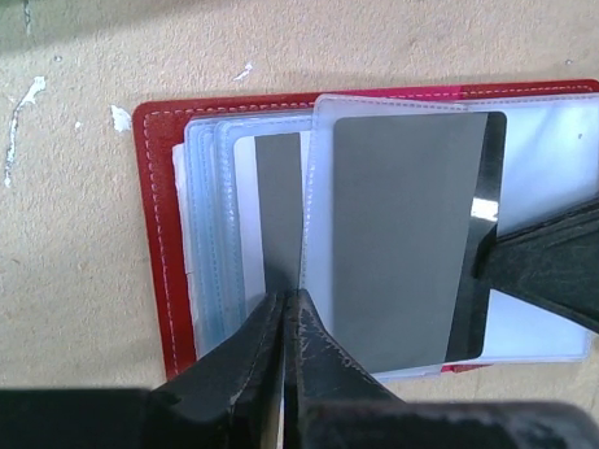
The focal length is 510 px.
Q: How far is the silver-grey card located at (398, 238) from my fingertips?
[A] 7 cm
[B] 4 cm
[C] 2 cm
A: [B]
Q: What advance is still needed to bring the fingertips level with the darker card located at (278, 199) (cm)? A rough figure will do.
A: 2 cm
Q: The card holder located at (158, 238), left or right of the fingertips, and how much?
[A] right 4 cm
[B] left 4 cm
A: [B]
Q: Does the direction the gripper faces take it within 0.97 cm of the darker card located at (278, 199)?
[A] No
[B] Yes
A: [A]
